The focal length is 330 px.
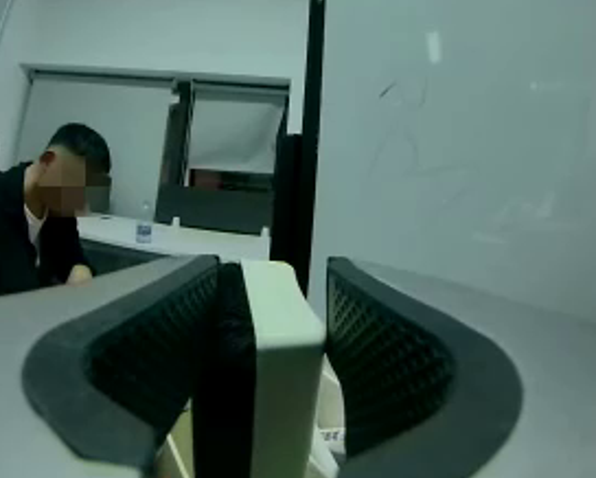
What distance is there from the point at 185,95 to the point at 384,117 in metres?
2.286

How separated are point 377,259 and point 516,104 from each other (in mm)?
112

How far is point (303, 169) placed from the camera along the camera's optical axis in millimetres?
253

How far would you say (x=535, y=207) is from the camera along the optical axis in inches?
4.76

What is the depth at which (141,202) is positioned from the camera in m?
2.219

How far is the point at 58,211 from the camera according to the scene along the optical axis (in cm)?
90.0

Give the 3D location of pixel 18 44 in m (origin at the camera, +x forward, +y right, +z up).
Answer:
(1.736, -2.174, 1.272)

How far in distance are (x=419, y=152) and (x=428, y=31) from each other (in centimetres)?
6.7

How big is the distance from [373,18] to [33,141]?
9.453ft

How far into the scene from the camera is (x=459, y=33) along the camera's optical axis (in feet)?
0.439

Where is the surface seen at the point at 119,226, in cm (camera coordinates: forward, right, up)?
(165.4, -92.5, 1.4)

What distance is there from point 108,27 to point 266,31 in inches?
47.11

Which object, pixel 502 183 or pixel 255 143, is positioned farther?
pixel 255 143

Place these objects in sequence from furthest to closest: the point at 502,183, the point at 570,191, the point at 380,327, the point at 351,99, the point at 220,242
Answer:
the point at 220,242 > the point at 351,99 > the point at 502,183 > the point at 570,191 > the point at 380,327

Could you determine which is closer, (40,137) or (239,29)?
(239,29)

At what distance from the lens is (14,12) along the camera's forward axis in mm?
1562

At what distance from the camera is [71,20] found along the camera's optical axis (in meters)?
1.787

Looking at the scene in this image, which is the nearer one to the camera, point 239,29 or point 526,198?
point 526,198

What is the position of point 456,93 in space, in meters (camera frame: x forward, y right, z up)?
(0.142, 0.079, 0.065)

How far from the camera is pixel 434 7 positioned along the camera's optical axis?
14.1cm

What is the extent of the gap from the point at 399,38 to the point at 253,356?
6.98 inches

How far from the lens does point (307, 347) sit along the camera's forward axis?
0.102 metres

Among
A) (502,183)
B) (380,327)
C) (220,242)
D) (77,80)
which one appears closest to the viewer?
(380,327)
